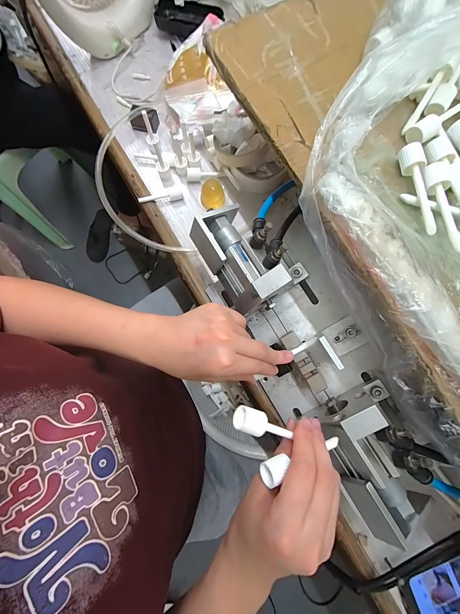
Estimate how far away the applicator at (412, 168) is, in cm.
22.8
